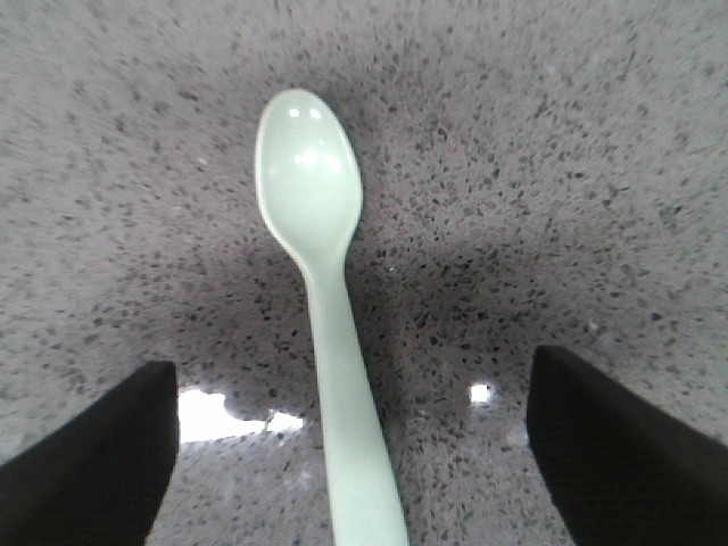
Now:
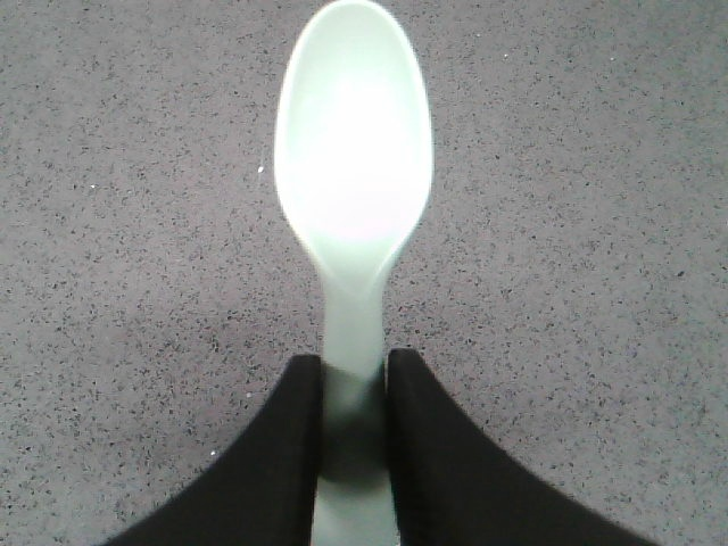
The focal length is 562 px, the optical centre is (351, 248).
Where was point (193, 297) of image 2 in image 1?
[23, 286]
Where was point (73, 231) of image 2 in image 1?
out of view
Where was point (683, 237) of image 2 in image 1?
out of view
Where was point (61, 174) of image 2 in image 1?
out of view
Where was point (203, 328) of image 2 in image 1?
[50, 347]
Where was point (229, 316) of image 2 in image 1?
[99, 319]
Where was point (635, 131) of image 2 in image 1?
out of view
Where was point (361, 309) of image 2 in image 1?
moved
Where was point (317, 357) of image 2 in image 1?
on the gripper
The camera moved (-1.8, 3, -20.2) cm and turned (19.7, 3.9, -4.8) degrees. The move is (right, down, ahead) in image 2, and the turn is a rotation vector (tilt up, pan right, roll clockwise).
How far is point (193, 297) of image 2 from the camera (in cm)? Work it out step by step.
Match in image 1: (23, 286)
Lens distortion: small
Corrected for the turn = (23, 286) rotated by (-19.7, -3.9, 4.8) degrees = (-71, 465)
Parallax in x = -71 - 193 = -264 px
Pixels from centre = -71 - 351 = -422 px
Depth = (focal length × move right - pixels from centre × move ahead) / parallax = (562 × (-1.8) - (-422) × (-20.2)) / (-264) = (-1011.6 - 8524.4) / (-264) = -9536 / (-264) = 36.1 cm
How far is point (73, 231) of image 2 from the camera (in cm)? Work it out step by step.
Match in image 1: out of view, so can't triangulate
Depth ≈ 37.1 cm
